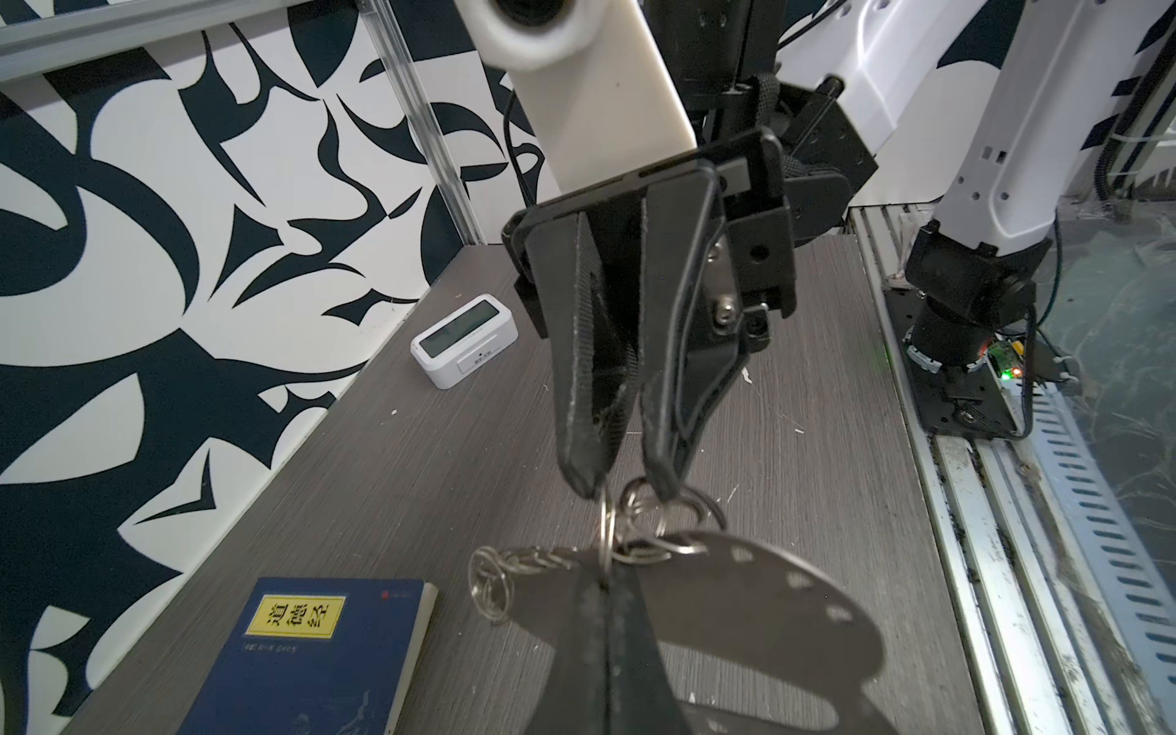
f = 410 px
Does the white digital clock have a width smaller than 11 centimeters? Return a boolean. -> true
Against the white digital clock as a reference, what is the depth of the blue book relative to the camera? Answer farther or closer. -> closer
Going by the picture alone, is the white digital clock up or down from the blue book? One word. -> up
